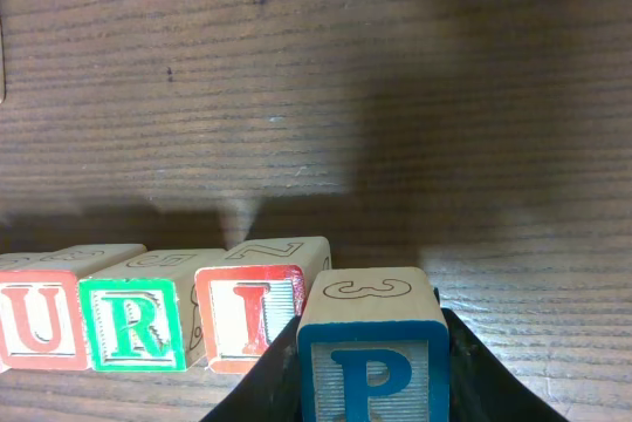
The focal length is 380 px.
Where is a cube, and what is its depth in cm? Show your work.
Pixel: (373, 345)
Endpoints: (297, 344), (448, 344)
Apparent size = 448 - 297 = 151 px
Real size ~ 3.1 cm
Distance = focal length * real size / apparent size = 380 * 3.1 / 151 = 7.8 cm
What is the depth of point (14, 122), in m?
0.133
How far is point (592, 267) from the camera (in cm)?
11.5
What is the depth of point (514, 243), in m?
0.117
